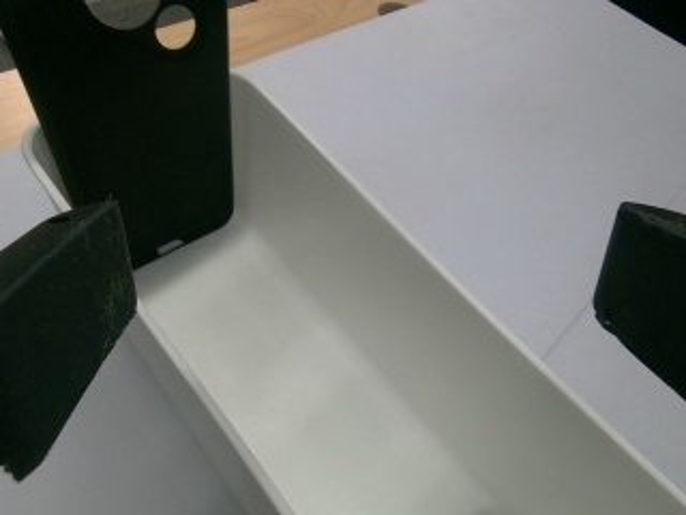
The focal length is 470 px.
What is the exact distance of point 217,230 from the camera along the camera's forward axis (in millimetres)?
268

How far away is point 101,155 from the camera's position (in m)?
0.186

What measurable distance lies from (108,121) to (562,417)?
7.81 inches

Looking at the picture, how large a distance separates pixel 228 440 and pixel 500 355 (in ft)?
0.319

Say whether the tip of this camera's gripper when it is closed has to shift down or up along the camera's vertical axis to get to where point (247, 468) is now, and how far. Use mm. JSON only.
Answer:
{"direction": "down", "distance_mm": 59}

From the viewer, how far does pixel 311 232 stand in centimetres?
22.4

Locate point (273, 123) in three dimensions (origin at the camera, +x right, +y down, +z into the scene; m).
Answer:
(-0.031, -0.060, 0.207)

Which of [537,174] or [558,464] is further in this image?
[537,174]

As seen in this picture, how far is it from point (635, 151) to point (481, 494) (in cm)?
33.4

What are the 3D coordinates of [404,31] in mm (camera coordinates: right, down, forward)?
(58, -214, 439)

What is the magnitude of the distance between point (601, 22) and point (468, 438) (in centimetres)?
53.4

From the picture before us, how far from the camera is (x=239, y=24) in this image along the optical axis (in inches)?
16.86

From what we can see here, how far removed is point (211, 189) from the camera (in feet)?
0.796

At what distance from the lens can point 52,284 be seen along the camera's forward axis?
0.066 m

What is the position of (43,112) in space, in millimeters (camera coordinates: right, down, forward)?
(-105, -51, 161)

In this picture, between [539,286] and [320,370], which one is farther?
[539,286]

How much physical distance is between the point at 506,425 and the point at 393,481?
2.47 inches

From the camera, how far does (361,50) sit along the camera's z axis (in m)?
0.407

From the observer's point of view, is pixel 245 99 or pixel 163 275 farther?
pixel 163 275

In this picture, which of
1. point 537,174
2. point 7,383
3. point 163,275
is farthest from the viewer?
point 537,174

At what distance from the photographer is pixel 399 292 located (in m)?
0.194

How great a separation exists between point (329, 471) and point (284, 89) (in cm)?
27.3

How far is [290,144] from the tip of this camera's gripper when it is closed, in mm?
110

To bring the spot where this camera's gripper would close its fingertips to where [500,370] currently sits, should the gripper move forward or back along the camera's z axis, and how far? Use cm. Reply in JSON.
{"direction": "forward", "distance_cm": 6.1}

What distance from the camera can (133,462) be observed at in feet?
0.644

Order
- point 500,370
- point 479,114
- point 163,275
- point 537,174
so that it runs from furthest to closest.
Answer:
point 479,114 > point 537,174 > point 163,275 > point 500,370

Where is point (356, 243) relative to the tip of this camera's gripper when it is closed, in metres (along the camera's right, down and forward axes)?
(0.003, -0.001, 0.093)
